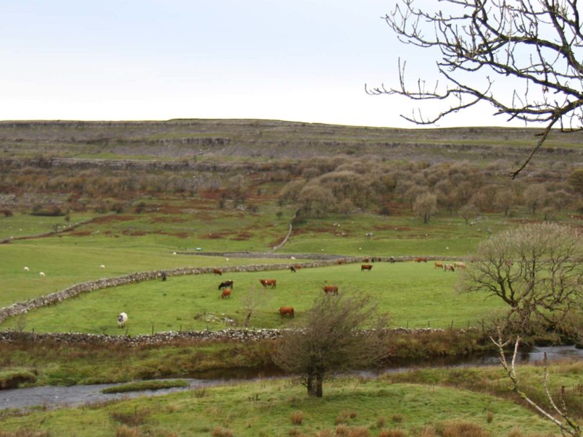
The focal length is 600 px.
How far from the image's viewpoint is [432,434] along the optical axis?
1697 centimetres

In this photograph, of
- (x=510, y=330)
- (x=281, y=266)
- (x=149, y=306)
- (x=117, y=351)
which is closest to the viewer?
(x=510, y=330)

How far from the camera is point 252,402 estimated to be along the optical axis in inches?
871

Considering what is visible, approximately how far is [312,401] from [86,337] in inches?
621

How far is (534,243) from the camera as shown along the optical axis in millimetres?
31741

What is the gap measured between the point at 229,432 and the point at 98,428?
4.25 meters

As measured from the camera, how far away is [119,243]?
3037 inches

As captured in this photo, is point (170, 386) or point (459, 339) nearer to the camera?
point (170, 386)

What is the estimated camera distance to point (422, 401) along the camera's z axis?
21.4 m

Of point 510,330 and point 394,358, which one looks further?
point 394,358

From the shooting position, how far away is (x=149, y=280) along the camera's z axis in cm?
4710

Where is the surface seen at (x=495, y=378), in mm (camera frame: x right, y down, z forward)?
(8822, 7000, 26537)

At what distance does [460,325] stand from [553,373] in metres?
10.4

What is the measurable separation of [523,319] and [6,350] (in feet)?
102

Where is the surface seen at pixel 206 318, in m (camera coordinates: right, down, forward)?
(-5.27, 6.17, 36.33)

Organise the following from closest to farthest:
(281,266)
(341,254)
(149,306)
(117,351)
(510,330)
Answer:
(510,330)
(117,351)
(149,306)
(281,266)
(341,254)

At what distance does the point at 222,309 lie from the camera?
3811 centimetres

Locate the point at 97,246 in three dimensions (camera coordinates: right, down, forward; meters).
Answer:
(-24.47, 3.52, 73.82)

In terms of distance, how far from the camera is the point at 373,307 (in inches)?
1008

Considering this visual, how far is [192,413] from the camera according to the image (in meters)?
20.7

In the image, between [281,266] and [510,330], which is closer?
[510,330]

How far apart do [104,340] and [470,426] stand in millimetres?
21233

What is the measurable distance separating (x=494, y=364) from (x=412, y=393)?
9.64 m
